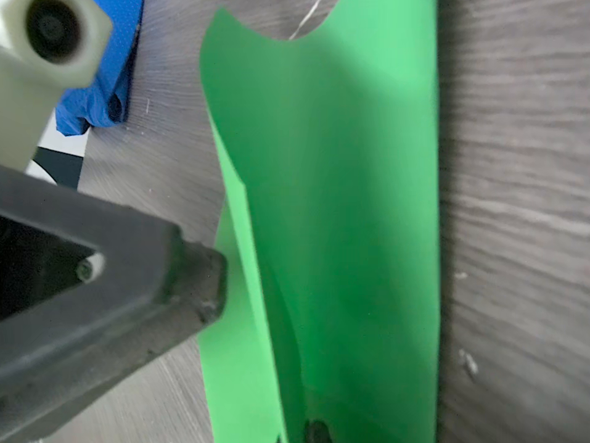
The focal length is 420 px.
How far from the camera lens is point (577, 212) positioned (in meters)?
0.064

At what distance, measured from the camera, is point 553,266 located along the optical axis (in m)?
0.066

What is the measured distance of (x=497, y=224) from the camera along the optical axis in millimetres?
75

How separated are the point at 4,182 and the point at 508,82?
0.111 metres

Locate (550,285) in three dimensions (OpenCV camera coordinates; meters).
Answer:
(0.042, 0.010, 0.066)

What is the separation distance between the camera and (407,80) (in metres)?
0.089

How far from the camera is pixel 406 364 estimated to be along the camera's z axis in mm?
86

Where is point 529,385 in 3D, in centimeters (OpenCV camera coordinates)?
(3.9, 2.5, 6.8)

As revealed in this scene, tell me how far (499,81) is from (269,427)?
100mm

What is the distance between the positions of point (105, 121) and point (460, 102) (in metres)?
0.317

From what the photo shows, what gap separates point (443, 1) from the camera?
3.49 inches

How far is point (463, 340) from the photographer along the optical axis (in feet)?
0.257

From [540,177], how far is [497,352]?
0.097 feet

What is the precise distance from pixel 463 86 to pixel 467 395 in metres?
0.057

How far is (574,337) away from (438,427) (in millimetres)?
31

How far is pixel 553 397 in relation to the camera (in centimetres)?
6.4

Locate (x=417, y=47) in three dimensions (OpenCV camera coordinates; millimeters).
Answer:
(27, -35, 88)

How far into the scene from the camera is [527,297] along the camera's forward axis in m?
0.069
